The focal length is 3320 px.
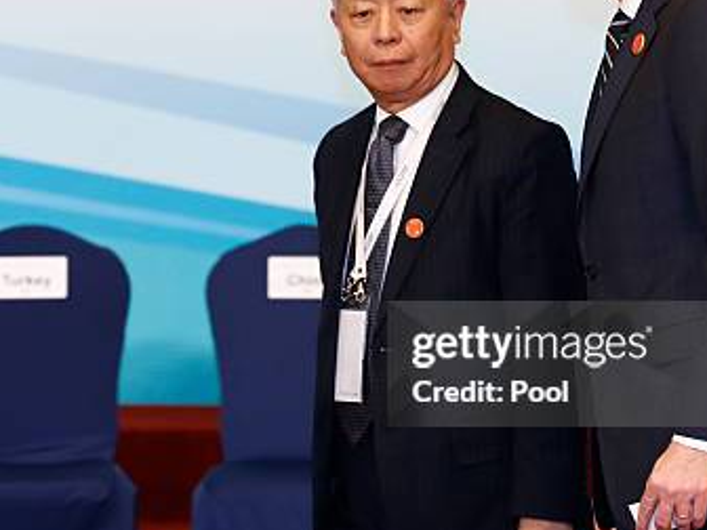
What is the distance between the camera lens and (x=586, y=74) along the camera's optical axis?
9.43m

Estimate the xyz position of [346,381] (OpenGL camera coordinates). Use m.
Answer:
(-0.01, -0.16, -4.65)

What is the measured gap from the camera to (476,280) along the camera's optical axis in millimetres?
4487

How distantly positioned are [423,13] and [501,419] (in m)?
0.58

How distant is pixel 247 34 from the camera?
9.56 meters

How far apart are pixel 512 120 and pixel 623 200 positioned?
0.49 meters

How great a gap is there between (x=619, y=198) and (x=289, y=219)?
5.48m

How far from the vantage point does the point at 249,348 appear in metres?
7.73

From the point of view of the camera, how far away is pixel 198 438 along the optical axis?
872cm

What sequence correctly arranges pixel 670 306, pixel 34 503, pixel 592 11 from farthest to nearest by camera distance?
pixel 592 11, pixel 34 503, pixel 670 306

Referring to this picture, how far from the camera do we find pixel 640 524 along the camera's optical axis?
3982mm

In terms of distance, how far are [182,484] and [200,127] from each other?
1.30 meters

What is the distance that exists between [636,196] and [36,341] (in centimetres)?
386

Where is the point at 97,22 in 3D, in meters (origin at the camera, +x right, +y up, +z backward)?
(-0.74, 0.70, -9.60)

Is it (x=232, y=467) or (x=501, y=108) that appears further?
(x=232, y=467)

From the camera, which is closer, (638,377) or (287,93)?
(638,377)

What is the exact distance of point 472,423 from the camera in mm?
4490

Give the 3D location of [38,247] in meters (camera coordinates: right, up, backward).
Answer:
(-0.76, 0.04, -7.96)

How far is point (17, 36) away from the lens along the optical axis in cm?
959

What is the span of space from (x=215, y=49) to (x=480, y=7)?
2.55 ft

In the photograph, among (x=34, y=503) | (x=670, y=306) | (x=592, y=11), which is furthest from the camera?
(x=592, y=11)

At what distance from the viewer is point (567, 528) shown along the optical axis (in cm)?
438

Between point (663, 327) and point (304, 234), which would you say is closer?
point (663, 327)
